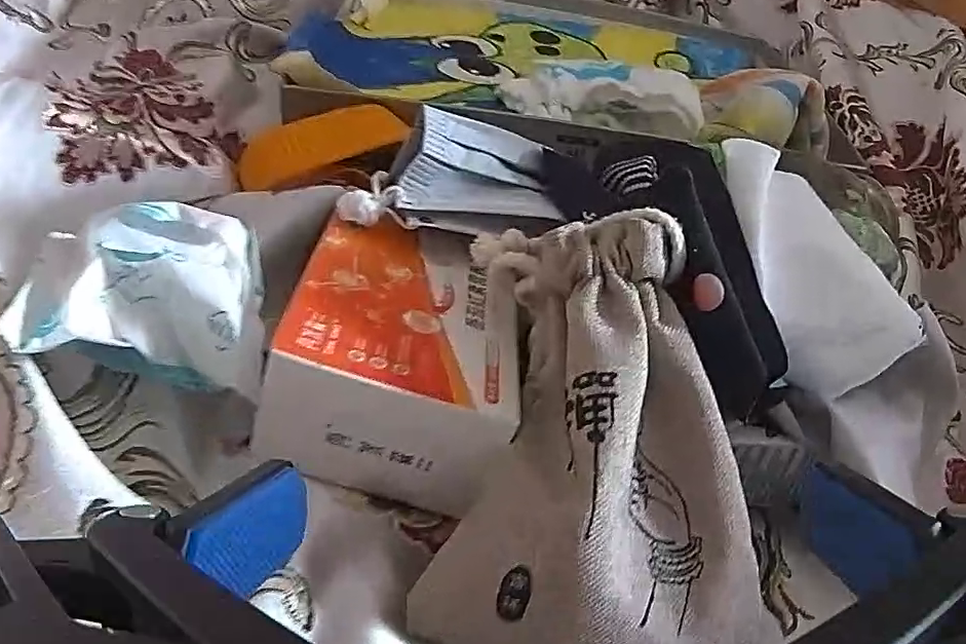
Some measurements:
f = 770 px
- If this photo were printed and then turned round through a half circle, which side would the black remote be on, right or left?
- left
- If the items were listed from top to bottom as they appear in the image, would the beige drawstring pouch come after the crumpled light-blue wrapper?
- yes
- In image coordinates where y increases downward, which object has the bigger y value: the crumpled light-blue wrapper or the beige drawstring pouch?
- the beige drawstring pouch
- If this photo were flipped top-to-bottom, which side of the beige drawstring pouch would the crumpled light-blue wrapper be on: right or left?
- left
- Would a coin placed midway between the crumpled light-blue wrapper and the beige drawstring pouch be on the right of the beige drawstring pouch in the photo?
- no
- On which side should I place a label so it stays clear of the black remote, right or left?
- left
